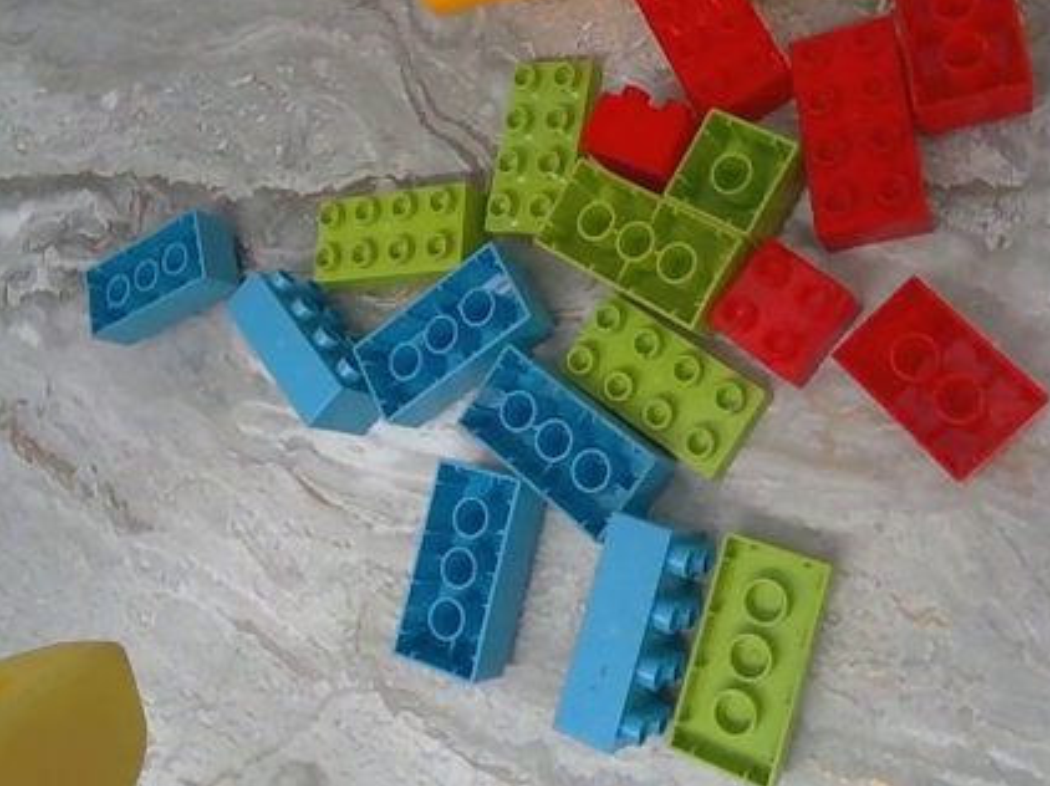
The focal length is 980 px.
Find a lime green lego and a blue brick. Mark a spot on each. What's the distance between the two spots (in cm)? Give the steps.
Lime green lego: at (770, 590), depth ≈ 27.8 cm
Blue brick: at (481, 528), depth ≈ 30.5 cm
Difference in the image plane ≈ 8.7 cm
Depth difference = 30.5 - 27.8 = 2.7 cm
Straight-line distance = √(difference in the image plane² + depth difference²) = √(8.7² + 2.7²) = 9.1 cm
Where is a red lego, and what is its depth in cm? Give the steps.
Position in the image: (919, 359)
Edges: (876, 313), (1005, 441)
Size in pixels = √((1005 - 876)² + (441 - 313)²) = 182 px
Real size ≈ 4.7 cm
Depth = focal length · real size / size in pixels = 980 · 4.7 / 182 = 25.3 cm
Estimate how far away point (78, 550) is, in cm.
40.4
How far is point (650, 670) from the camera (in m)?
0.267
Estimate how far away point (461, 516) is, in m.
0.310
